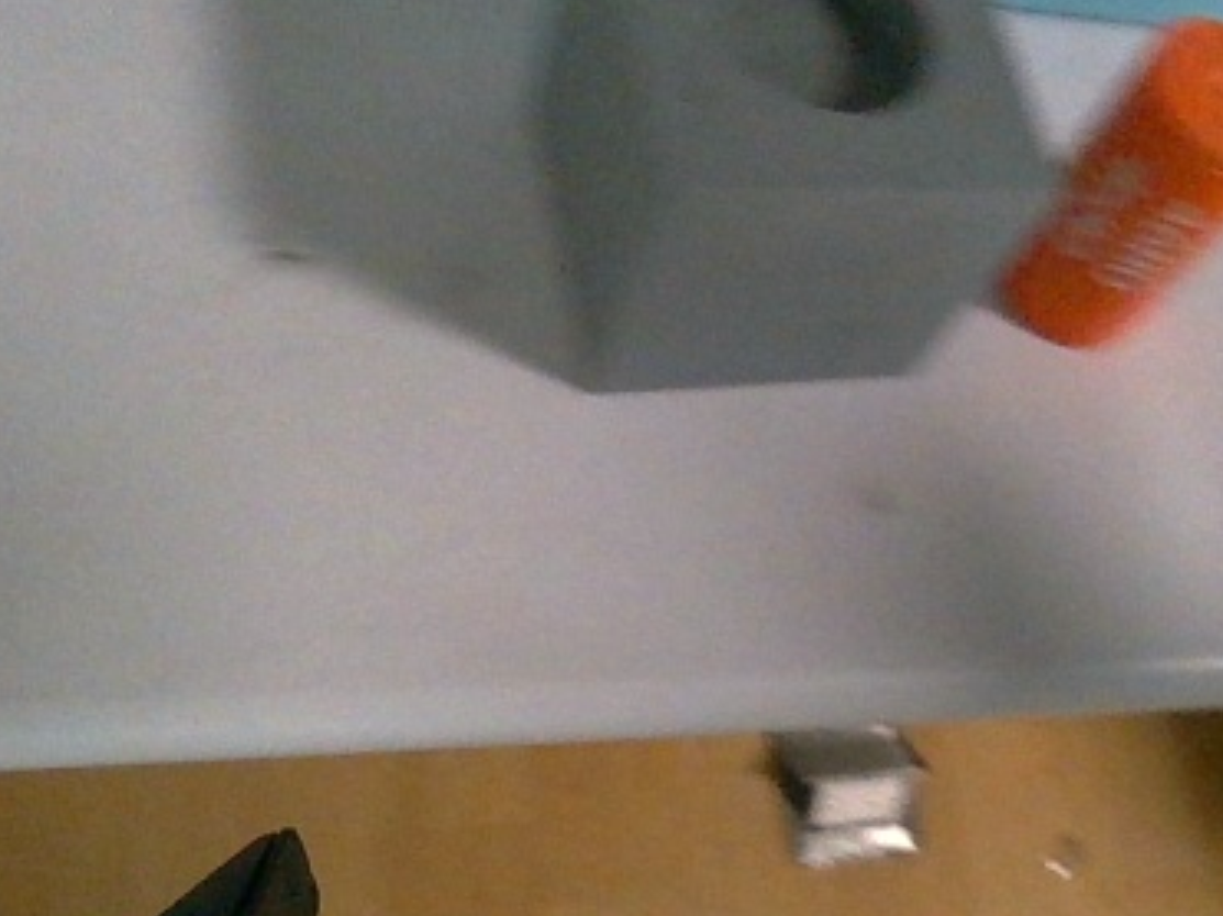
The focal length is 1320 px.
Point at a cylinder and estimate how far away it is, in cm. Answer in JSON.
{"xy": [1155, 186], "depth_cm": 30.8}
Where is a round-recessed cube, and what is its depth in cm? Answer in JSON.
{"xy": [769, 159], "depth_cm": 25.7}
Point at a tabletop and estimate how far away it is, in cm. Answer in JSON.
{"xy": [47, 423], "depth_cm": 28.1}
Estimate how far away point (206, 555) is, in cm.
27.9
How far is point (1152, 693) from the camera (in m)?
0.330
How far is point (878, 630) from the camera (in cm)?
31.7
